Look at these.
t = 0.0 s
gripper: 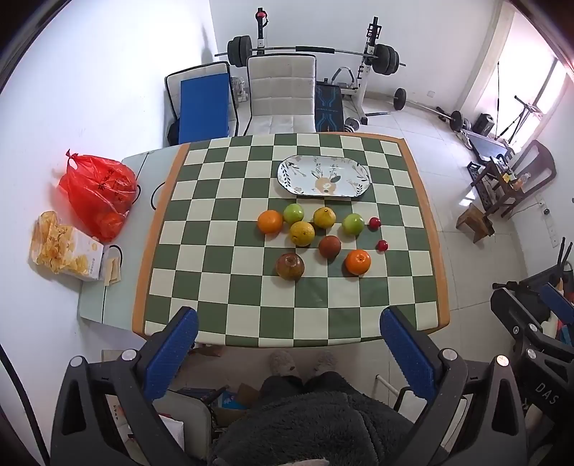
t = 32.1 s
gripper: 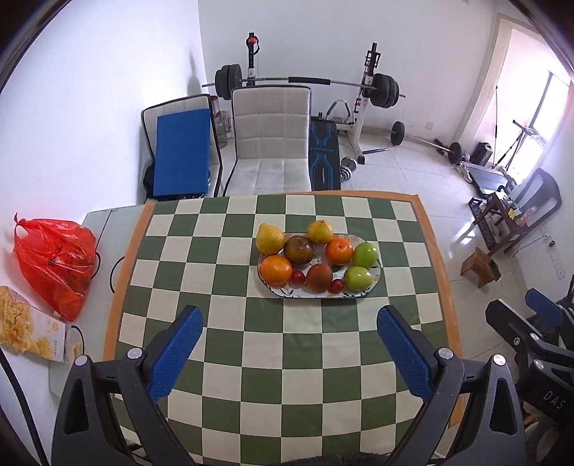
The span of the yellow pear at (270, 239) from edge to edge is 59 millimeters.
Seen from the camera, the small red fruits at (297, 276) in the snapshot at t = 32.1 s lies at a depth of 453 millimeters.
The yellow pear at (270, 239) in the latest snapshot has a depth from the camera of 443 millimeters.
